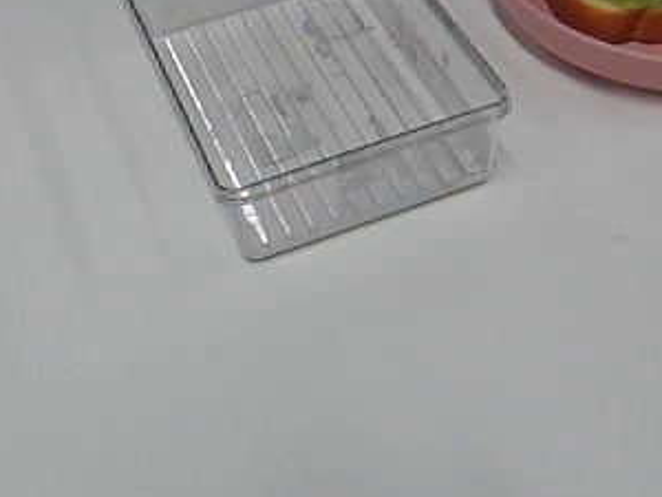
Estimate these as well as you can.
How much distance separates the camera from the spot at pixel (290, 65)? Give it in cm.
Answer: Somewhere near 56.2 cm.
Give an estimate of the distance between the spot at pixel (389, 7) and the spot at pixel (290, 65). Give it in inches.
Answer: About 2.5 in, straight-line.
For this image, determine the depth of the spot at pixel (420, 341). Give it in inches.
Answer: Approximately 17.3 in.
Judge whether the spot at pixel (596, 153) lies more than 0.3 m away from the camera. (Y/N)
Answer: Y
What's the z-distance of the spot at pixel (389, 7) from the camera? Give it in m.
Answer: About 0.580 m from the camera.
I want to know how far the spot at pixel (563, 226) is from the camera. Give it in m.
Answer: It's 0.476 m away.
